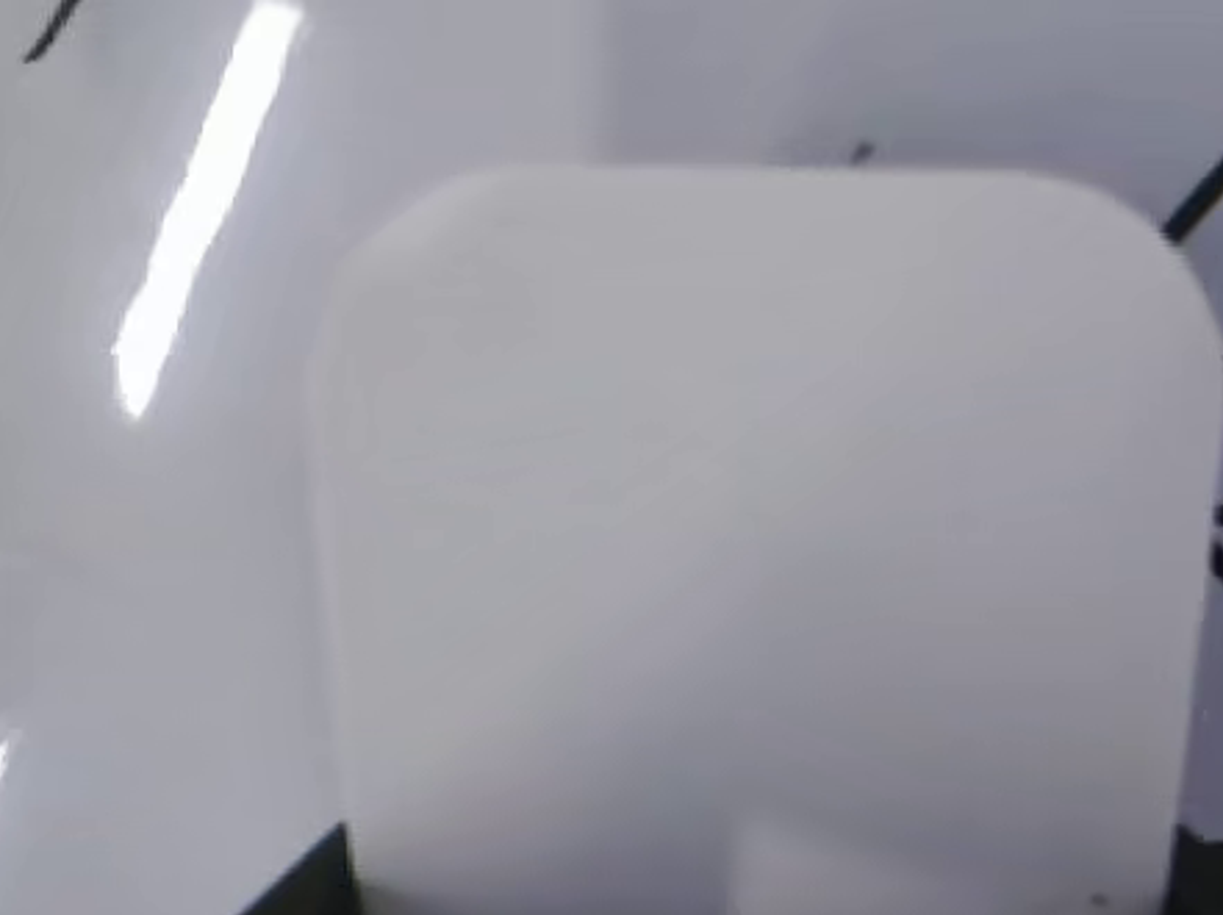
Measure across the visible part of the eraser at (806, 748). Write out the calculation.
Real span ≈ 6.1 cm
Edge pixels: (339, 748), (1185, 748)
Span in the image = 1185 − 339 = 846 px
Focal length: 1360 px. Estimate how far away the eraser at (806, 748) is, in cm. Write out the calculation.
Depth = focal length × real span / span in the image = 1360 × 6.1 / 846 = 9.8 cm
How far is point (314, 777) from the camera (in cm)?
16.7
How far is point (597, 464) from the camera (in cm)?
9.2
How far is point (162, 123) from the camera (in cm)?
14.9
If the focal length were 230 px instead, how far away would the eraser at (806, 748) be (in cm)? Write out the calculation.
Depth = focal length × real span / span in the image = 230 × 6.1 / 846 = 1.7 cm
